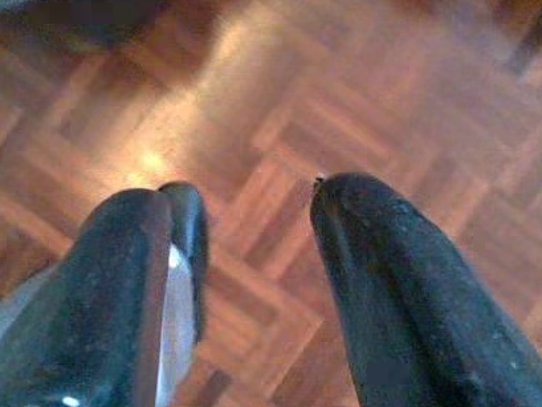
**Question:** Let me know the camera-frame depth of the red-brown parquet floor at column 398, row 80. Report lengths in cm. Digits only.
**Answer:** 64.5

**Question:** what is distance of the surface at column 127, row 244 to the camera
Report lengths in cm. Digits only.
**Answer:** 7.3

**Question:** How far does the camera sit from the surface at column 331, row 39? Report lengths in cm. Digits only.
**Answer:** 63.5

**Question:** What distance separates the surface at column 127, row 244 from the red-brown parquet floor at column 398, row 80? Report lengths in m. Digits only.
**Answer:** 0.617

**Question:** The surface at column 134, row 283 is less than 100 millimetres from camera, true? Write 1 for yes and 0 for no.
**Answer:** 1

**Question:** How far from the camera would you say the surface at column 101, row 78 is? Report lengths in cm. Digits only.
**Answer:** 63.2

